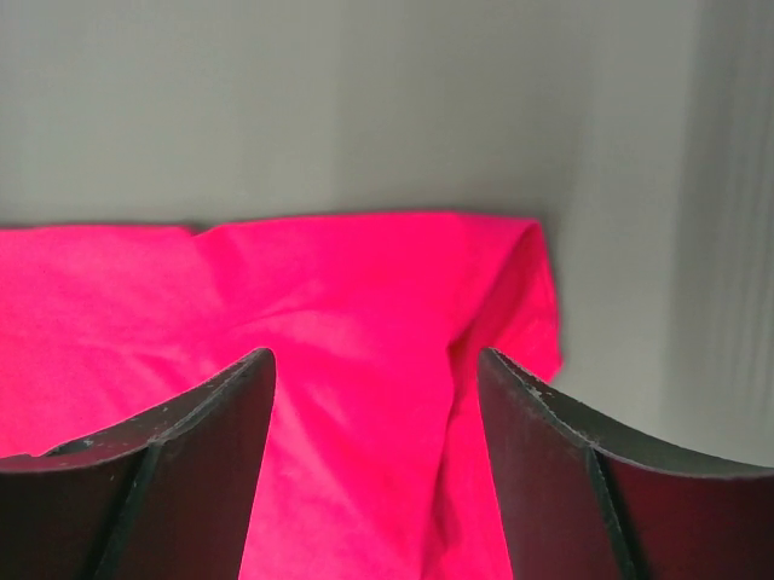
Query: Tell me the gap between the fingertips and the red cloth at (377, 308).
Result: Roughly 0.113 meters
